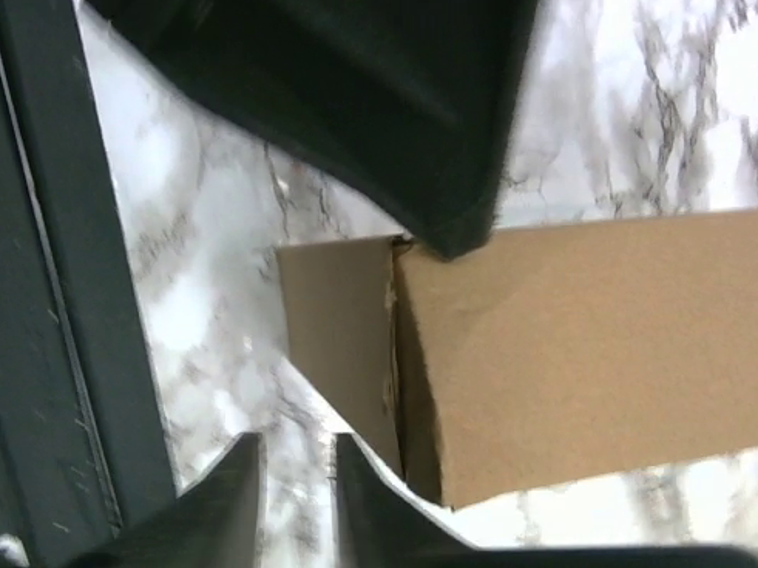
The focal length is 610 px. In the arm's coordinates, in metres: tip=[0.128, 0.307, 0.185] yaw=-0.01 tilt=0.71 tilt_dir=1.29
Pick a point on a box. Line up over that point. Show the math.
Box: at (573, 352)
Going straight down, the gripper lands at: (235, 341)
Offset right in the image ≈ 0.062 m
Offset up in the image ≈ 0.024 m
Image right, in the arm's axes = (cos(yaw), sin(yaw)) = (cos(-0.01), sin(-0.01)) = (1.000, -0.010)
Image up, in the arm's axes = (-sin(yaw), cos(yaw)) = (0.010, 1.000)
Move = offset right * image right + offset up * image up = 0.062 * (1.000, -0.010) + 0.024 * (0.010, 1.000) = (0.062, 0.023) m
Target = tip + move = (0.128, 0.307) + (0.062, 0.023) = (0.190, 0.330) m
Distance to move = sqrt(0.062^2 + 0.023^2) = 0.066 m
Lined up already (within 0.02 m)? 0.066 >= 0.02, so no
